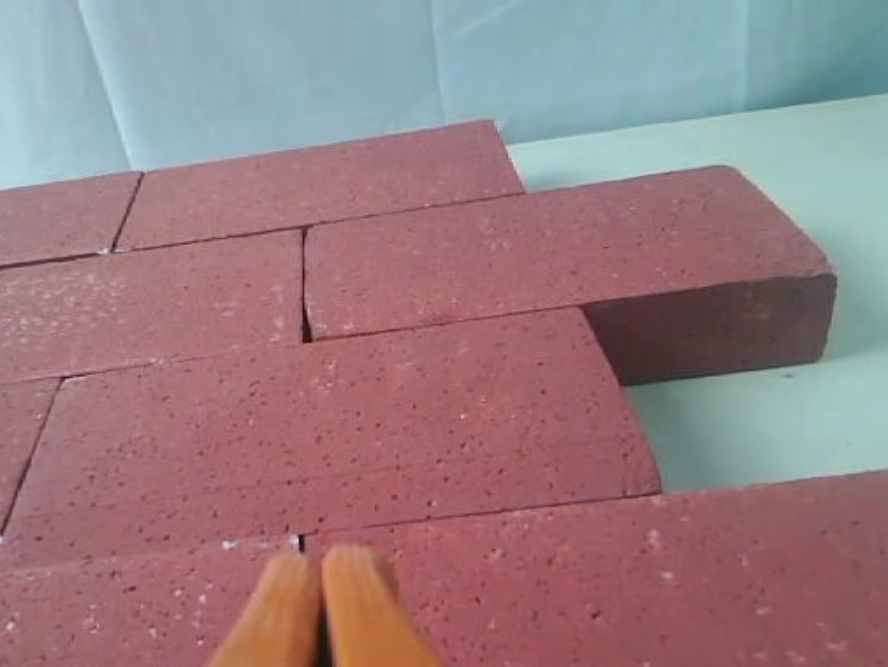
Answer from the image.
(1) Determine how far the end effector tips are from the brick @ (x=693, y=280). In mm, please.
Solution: around 325 mm
